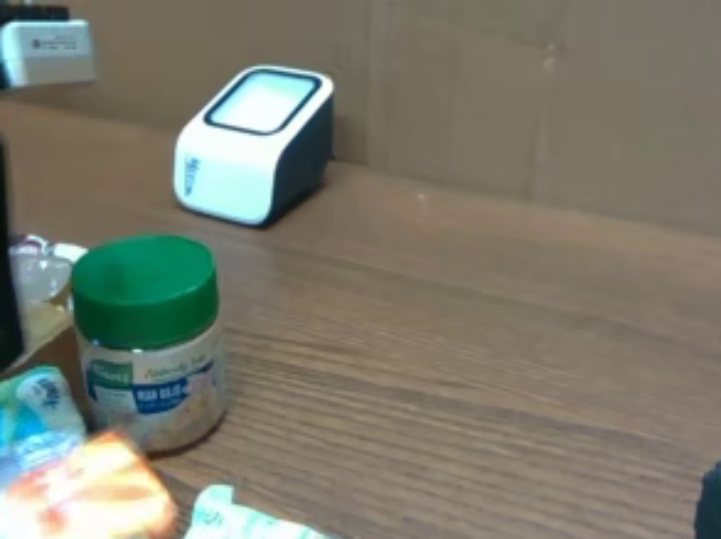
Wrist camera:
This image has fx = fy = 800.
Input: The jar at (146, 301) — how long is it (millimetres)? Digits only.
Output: 100
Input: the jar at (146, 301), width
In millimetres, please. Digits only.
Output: 63
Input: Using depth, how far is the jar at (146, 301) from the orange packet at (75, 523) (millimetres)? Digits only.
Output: 90
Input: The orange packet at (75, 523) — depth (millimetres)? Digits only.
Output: 303
